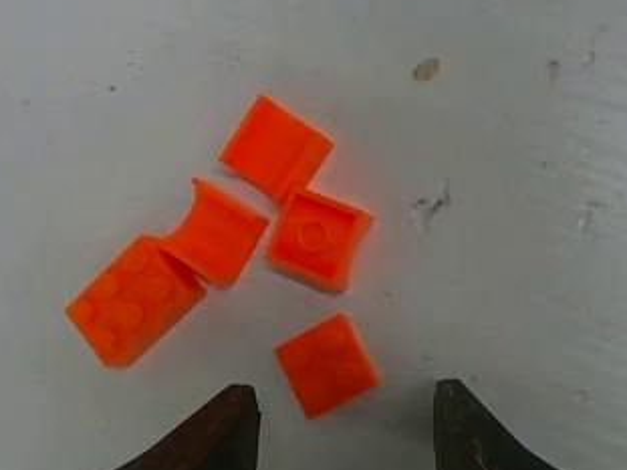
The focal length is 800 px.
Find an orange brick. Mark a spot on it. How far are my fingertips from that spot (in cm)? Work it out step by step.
Where the fingertips would meet: at (344, 399), depth ≈ 14.9 cm
Orange brick: at (218, 239), depth ≈ 16.2 cm
Ahead = object depth - fingertip depth = 16.2 - 14.9 = 1.3 cm
Right of the fingertips ≈ -2.6 cm
Down from the fingertips ≈ -3.1 cm
Distance = √(ahead² + right² + down²) = √(1.3² + (-2.6)² + (-3.1)²) = 4.2 cm
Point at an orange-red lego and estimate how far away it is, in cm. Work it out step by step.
Position in the image: (325, 366)
Edges: (308, 329), (344, 401)
Size in pixels = √((344 - 308)² + (401 - 329)²) = 80 px
Actual size ≈ 1.6 cm
Distance = focal length × actual size / size in pixels = 800 × 1.6 / 80 = 16.0 cm
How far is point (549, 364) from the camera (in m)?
0.150
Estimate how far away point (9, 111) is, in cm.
17.8
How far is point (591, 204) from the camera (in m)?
0.149
